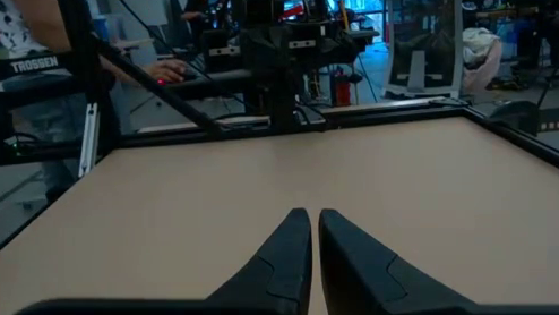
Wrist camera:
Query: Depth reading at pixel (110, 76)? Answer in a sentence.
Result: The distance between the lens and pixel (110, 76) is 73.7 centimeters.
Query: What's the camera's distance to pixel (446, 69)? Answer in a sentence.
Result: From the viewpoint of this photo, pixel (446, 69) is 226.0 centimeters away.
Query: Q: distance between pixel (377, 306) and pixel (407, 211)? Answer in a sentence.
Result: A straight line from pixel (377, 306) to pixel (407, 211) would be 39.2 centimeters long.
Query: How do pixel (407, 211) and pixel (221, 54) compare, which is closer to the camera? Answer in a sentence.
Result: Of pixel (407, 211) and pixel (221, 54), the lower depth value goes to pixel (407, 211).
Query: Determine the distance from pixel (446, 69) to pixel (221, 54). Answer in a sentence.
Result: The estimated distance from pixel (221, 54) to pixel (446, 69) is 205.3 centimeters.
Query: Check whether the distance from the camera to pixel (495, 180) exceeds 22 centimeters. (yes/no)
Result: yes
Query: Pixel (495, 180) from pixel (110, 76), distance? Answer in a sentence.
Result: Pixel (495, 180) and pixel (110, 76) sit about 70.2 centimeters from each other.
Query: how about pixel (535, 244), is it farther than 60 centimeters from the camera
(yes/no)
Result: no
